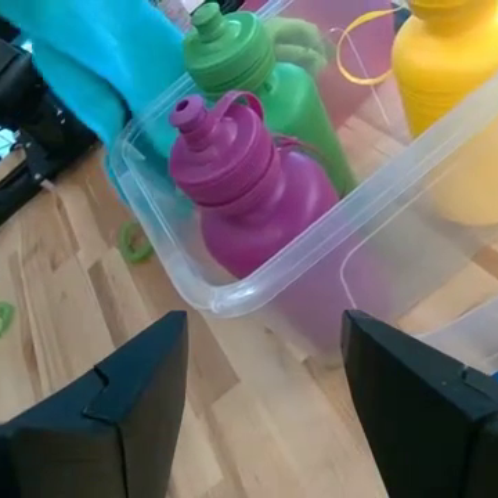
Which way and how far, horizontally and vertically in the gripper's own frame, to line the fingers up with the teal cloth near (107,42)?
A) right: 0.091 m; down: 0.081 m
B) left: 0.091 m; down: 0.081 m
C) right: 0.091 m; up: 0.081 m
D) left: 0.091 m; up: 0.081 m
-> D)
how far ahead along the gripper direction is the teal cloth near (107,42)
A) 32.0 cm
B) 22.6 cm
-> B)
